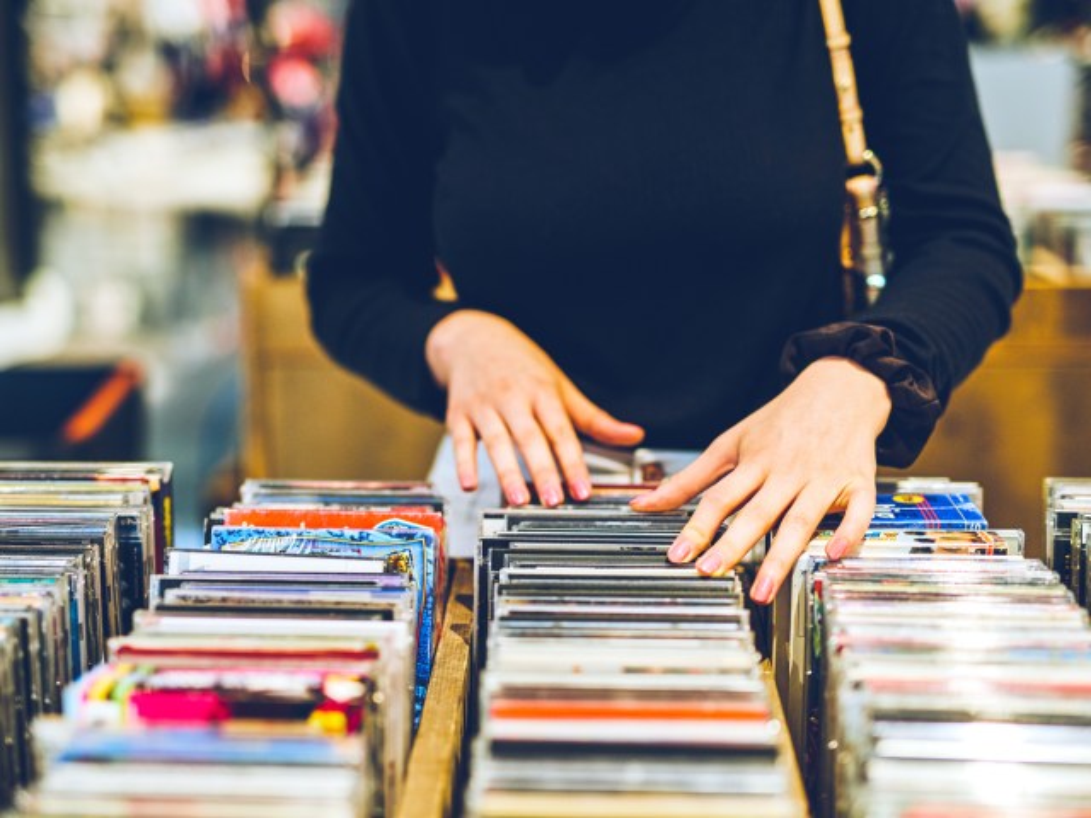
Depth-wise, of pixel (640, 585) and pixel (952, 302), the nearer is pixel (640, 585).
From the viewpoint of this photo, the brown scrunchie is 119.8 centimetres away.
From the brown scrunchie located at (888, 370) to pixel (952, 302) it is 11.9 centimetres.
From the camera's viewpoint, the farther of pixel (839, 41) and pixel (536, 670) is pixel (839, 41).
